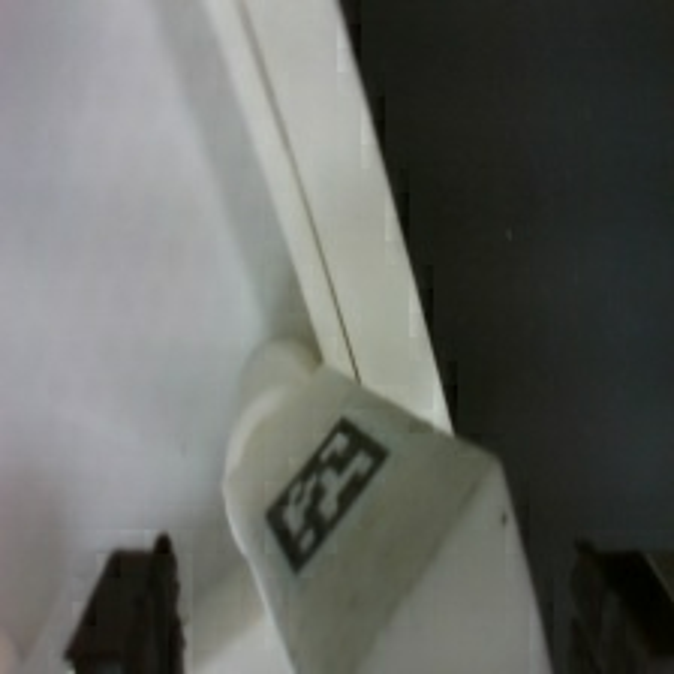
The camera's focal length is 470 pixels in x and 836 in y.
[request] Camera-to-point at (564, 497) range?
[reply] 18.3 centimeters
[request] Depth reading at the point at (263, 142)?
[reply] 11.9 centimeters
[request] Give me the depth of the point at (534, 40).
[reply] 15.5 centimeters
[request] Is it more than 37 centimeters from the camera to the point at (522, 203)? Write 1 for yes and 0 for no.
[reply] 0
[request] Checking: how far is the point at (470, 145) from my camera right now?
[reply] 15.8 centimeters
[request] the depth at the point at (573, 115)?
[reply] 16.1 centimeters
[request] Distance from camera to the point at (624, 407): does it exceed 14 centimeters? Write 1 for yes and 0 for no.
[reply] 1
